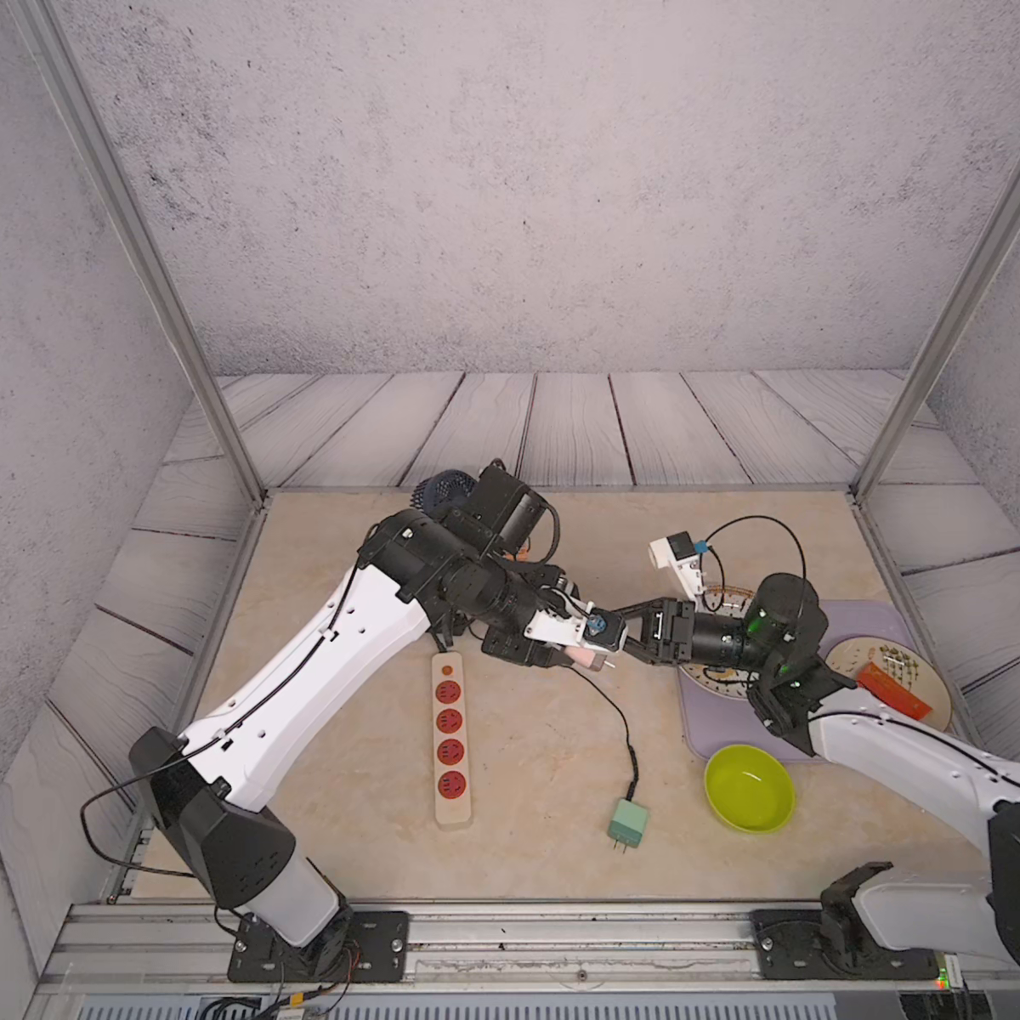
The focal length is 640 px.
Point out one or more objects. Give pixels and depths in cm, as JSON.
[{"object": "lime green bowl", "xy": [751, 791], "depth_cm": 86.6}]
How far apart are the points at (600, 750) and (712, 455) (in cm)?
60.0
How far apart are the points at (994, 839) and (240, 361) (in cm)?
112.0
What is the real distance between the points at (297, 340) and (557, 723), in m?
0.725
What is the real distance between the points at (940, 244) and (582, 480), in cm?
66.6
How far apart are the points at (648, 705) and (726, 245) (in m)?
0.676
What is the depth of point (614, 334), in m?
1.024
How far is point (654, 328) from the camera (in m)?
1.013
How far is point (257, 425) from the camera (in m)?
1.161
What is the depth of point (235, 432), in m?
1.150
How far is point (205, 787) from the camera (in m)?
0.408
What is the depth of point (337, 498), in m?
1.235
